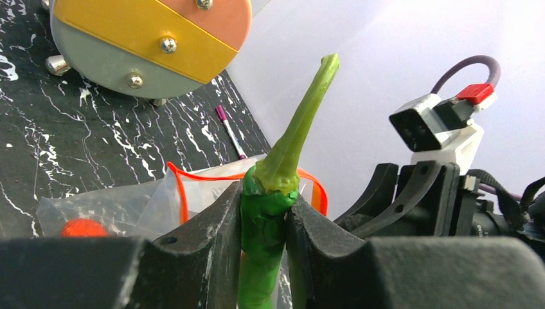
Query: Estimate the distance between the camera and pixel (334, 191). Round it.
Result: roughly 74 centimetres
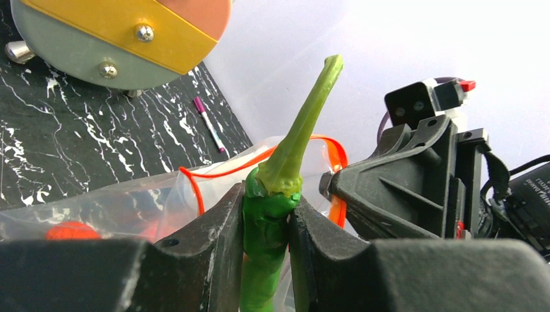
Query: Estimate the distance between the camera and pixel (458, 123). Round it.
Result: roughly 23 centimetres
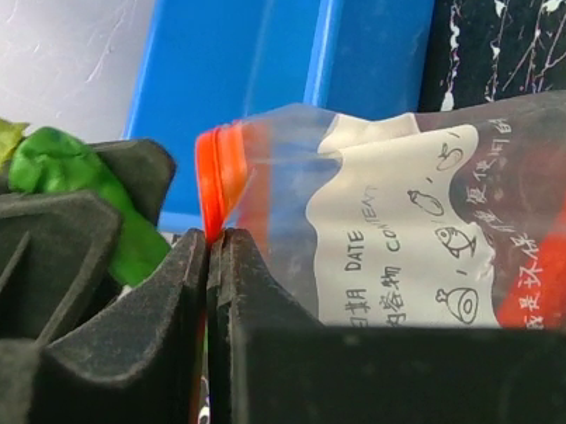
Query: Estimate the distance between the camera and pixel (211, 35). Round it.
Result: roughly 64 centimetres
